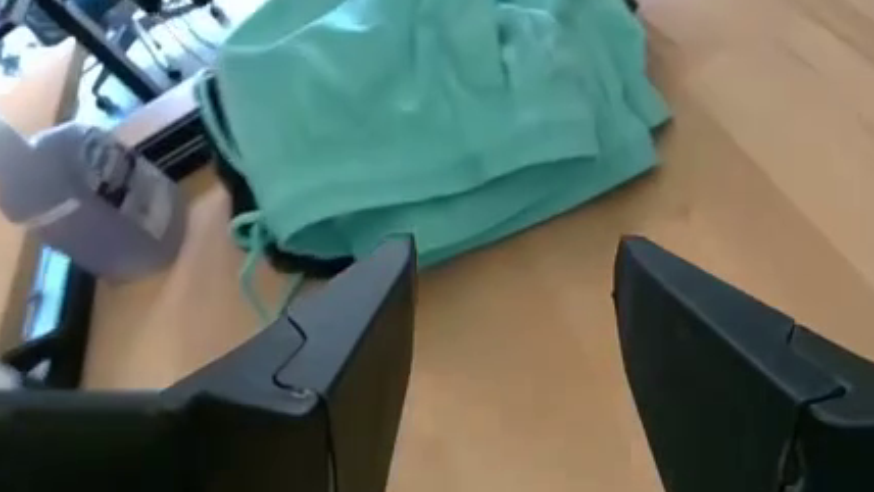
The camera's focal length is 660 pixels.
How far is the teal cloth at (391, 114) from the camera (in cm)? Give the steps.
Physical span ≈ 27.1 cm
Edges: (247, 178), (627, 11)
Apparent span = √((627 - 247)² + (178 - 11)²) = 415 px
Depth = focal length × physical span / apparent span = 660 × 27.1 / 415 = 43.1 cm
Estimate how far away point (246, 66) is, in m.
0.43
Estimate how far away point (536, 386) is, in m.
0.37
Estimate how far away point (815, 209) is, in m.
0.36
